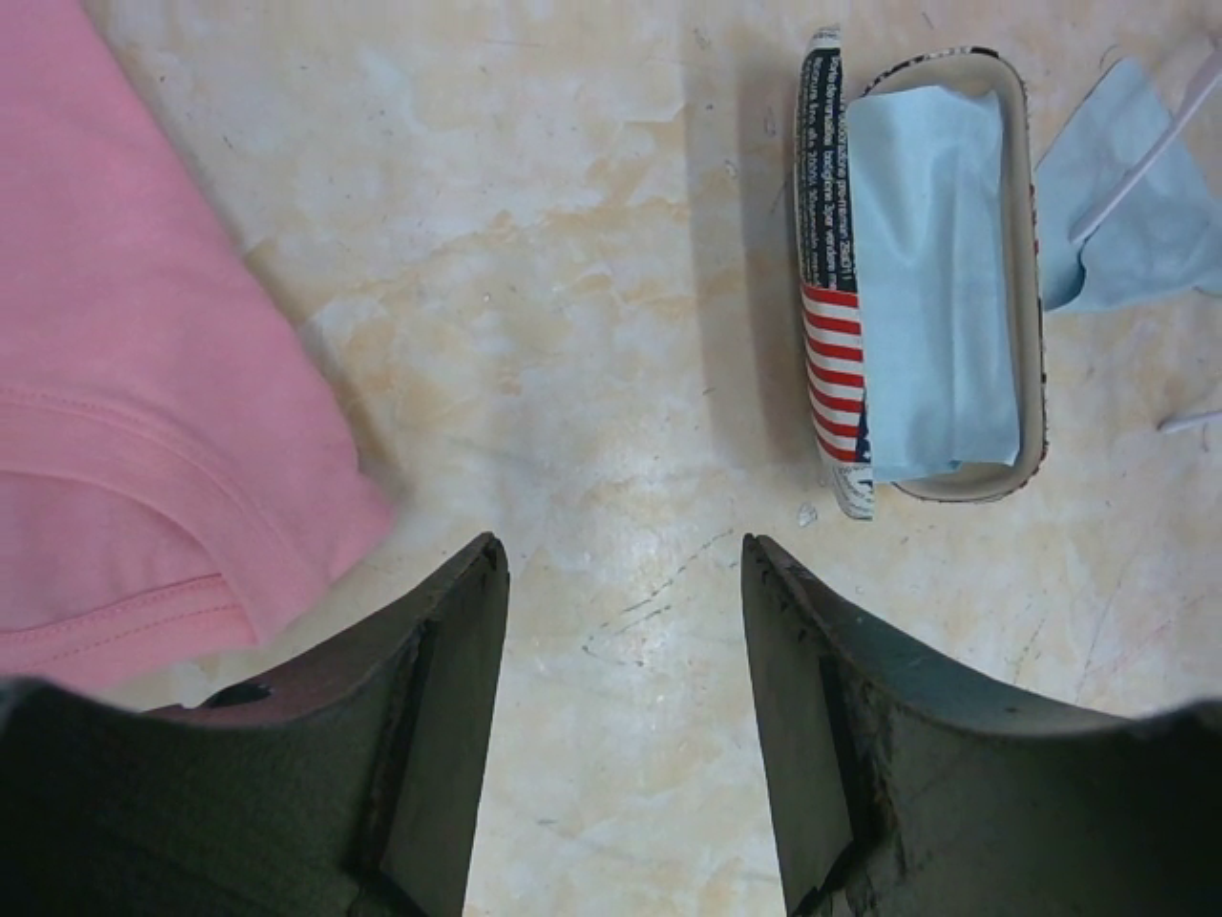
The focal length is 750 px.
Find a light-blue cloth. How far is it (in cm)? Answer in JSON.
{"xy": [923, 144], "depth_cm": 25.9}
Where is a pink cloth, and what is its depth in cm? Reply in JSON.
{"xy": [188, 501], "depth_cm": 19.2}
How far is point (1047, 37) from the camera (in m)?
0.321
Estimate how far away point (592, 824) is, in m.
0.253
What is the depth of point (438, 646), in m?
0.096
